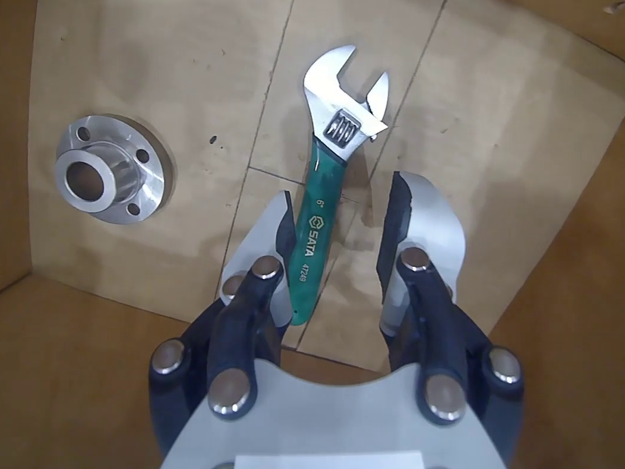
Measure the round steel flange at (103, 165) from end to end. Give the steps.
Actual size: about 5.6 cm
Opposite edges: (58, 144), (164, 194)
Size in the image = sqrt((164 - 58)^2 + (194 - 144)^2) = 117 px
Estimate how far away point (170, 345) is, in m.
0.070
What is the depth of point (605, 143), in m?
0.138
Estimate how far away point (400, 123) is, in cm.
13.7
